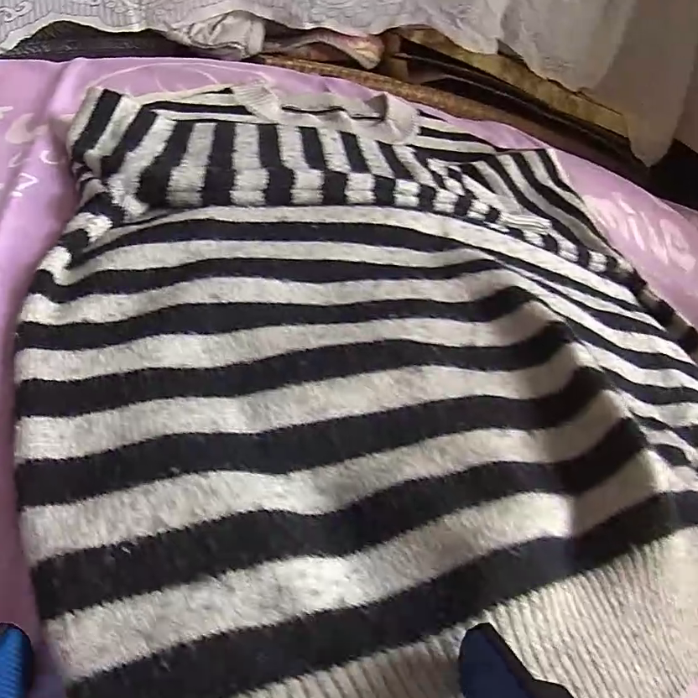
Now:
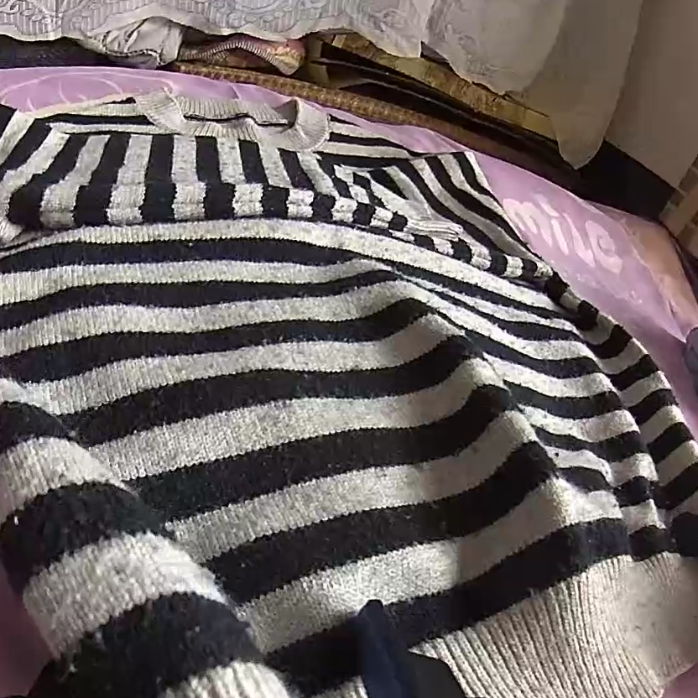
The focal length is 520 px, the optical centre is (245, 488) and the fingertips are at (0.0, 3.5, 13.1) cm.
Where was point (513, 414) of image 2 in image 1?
[609, 392]
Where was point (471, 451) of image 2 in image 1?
[576, 423]
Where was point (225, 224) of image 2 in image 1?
[342, 210]
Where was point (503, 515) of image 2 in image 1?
[606, 478]
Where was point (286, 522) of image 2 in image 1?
[427, 469]
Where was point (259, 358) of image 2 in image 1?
[390, 330]
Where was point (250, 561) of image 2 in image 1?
[399, 500]
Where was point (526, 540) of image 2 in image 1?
[626, 502]
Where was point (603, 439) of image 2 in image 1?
[680, 425]
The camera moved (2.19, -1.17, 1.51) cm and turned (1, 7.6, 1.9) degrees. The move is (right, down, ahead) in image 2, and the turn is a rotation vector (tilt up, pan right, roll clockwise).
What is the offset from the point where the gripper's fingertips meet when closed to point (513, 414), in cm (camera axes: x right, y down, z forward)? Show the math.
Same point in image 1: (609, 392)
Lens distortion: too large to triangulate
Estimated depth ~ 15.9 cm
Right of the camera ~ 9.1 cm
Down from the camera ~ -2.6 cm
Offset = (right, down, depth) - fingertips = (9.1, -2.6, 15.9) - (0.0, 3.5, 13.1) = (9.1, -6.1, 2.8) cm
Would the fingertips close on that exact spot? no
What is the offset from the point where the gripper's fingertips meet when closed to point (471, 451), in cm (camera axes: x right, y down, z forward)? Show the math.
Same point in image 1: (576, 423)
Lens distortion: too large to triangulate
Estimated depth ~ 16.0 cm
Right of the camera ~ 7.5 cm
Down from the camera ~ -1.2 cm
Offset = (right, down, depth) - fingertips = (7.5, -1.2, 16.0) - (0.0, 3.5, 13.1) = (7.5, -4.7, 2.9) cm
Would the fingertips close on that exact spot? no
